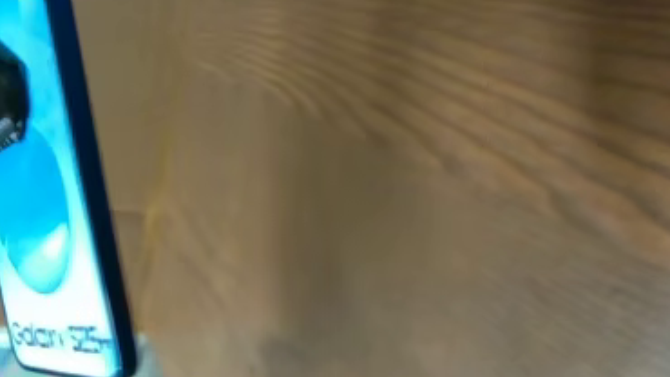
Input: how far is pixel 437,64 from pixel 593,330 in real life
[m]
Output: 0.179 m
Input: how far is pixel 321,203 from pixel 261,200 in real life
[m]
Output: 0.120 m
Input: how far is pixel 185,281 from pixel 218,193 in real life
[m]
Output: 0.160 m
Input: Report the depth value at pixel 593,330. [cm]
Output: 23.6 cm
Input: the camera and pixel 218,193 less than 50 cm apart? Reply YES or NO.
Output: NO
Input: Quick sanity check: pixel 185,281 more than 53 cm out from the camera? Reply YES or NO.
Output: YES
